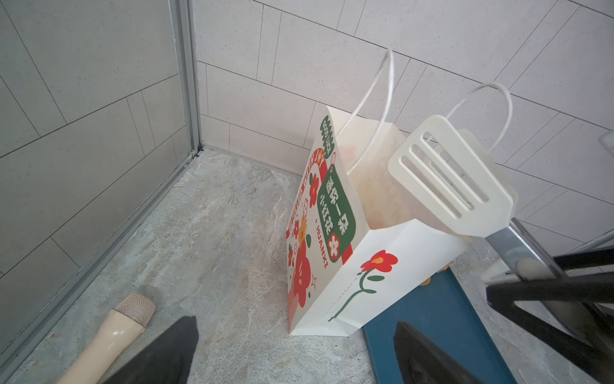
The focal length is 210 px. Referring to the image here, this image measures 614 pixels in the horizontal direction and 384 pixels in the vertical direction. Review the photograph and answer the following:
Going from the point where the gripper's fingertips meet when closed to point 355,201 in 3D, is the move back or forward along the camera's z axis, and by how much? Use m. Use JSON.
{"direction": "forward", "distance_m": 0.106}

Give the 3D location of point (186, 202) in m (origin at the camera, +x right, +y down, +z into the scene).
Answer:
(-0.254, -0.003, 0.496)

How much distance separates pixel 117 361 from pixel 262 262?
0.803 feet

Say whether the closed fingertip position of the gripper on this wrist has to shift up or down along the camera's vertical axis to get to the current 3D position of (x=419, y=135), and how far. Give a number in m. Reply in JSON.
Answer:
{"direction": "up", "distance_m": 0.098}

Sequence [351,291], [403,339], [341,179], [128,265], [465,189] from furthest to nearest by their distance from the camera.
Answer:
[128,265] > [351,291] > [341,179] > [465,189] > [403,339]

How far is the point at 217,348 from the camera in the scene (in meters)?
0.326

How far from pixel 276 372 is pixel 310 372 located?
0.179 ft

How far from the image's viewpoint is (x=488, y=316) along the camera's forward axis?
504 mm

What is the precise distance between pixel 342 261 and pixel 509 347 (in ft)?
1.777

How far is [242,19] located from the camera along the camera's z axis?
17.67 inches

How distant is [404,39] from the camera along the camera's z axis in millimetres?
430

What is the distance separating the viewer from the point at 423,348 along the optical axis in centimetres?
7.5

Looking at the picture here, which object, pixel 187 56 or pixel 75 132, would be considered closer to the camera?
pixel 75 132

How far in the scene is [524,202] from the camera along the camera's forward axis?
0.627 metres

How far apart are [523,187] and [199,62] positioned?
0.914 m

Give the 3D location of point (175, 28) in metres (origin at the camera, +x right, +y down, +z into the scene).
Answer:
(-0.255, -0.345, 0.453)

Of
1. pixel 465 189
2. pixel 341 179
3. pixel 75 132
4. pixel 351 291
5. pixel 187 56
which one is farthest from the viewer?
pixel 187 56

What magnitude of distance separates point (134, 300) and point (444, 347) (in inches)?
21.98

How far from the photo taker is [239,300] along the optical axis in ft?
1.245

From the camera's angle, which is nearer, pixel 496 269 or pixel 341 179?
pixel 496 269

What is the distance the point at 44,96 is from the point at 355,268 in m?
0.422

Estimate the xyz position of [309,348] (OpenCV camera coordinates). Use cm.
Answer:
(2.1, 22.4, 35.6)

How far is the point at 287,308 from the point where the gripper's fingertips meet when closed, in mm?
323

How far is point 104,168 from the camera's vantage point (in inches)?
14.86

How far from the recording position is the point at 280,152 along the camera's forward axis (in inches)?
24.90

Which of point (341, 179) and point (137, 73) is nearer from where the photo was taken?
point (341, 179)

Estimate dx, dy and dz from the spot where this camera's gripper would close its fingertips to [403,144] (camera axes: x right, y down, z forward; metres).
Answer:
(0.083, -0.094, 0.072)
